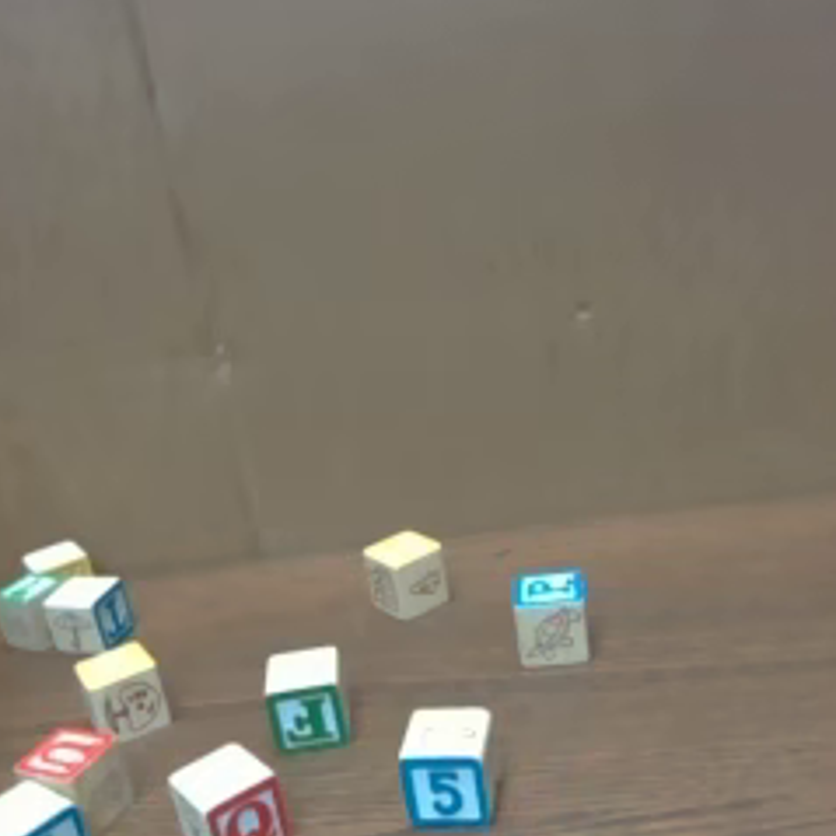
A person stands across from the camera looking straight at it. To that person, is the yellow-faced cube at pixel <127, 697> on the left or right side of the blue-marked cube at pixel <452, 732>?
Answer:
Right.
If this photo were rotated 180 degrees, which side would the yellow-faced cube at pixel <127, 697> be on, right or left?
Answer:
Right.
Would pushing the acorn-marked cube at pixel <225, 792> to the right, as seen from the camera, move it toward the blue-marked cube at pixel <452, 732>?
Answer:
Yes.
